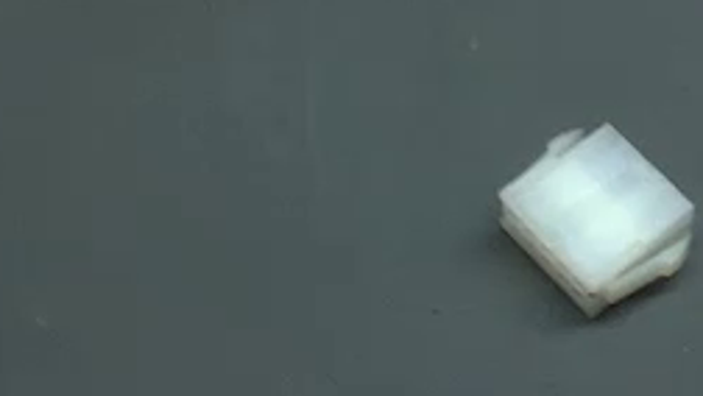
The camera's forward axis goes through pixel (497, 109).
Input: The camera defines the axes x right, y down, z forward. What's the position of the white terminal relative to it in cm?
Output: (1.5, 1.7, 28.3)
